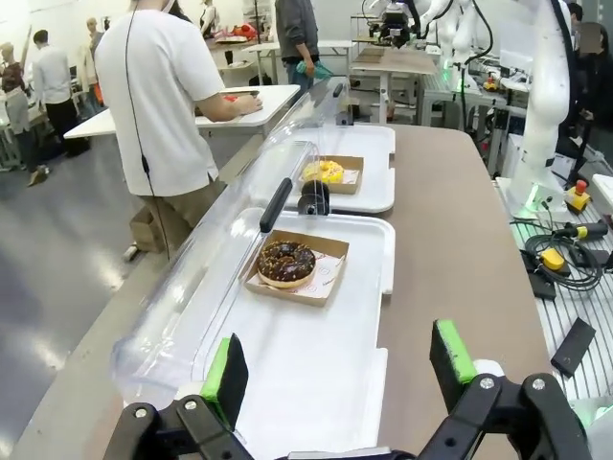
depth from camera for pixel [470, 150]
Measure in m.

~0.919 m

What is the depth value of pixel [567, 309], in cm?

~61.6 cm

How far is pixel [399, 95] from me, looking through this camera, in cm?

~425.4 cm

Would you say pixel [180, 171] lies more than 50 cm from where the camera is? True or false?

true

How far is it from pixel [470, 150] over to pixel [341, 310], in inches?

~27.7 in

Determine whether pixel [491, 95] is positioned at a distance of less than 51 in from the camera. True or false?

false

